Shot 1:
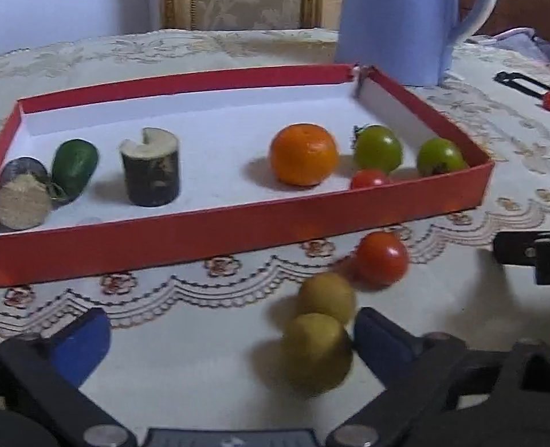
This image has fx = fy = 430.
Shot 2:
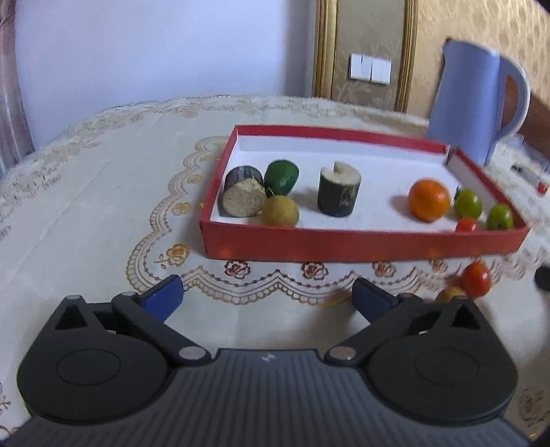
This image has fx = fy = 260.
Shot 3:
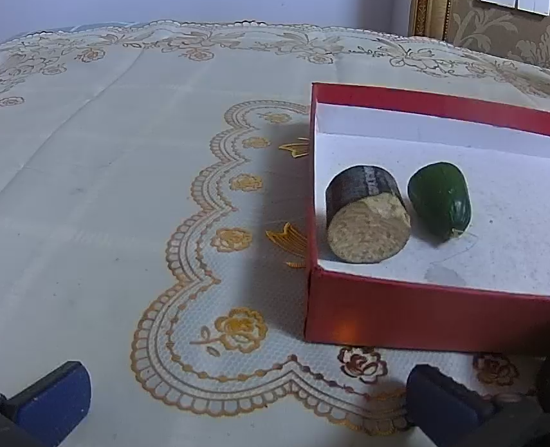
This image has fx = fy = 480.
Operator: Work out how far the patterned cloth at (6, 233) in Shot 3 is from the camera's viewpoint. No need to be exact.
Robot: 21 cm
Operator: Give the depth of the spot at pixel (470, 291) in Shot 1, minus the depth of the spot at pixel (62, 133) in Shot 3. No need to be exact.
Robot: -10 cm
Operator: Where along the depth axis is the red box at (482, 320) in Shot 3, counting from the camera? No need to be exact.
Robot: 15 cm
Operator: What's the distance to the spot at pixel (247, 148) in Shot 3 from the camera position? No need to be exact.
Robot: 29 cm
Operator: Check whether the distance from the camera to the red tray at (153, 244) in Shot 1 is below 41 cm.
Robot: yep
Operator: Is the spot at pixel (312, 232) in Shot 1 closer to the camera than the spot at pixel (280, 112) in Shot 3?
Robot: yep
